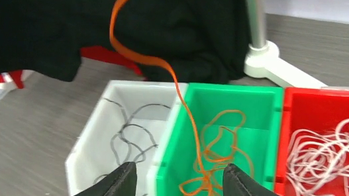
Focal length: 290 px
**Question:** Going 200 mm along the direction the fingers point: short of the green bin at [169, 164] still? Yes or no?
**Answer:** No

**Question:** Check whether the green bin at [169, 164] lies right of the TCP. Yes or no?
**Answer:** No

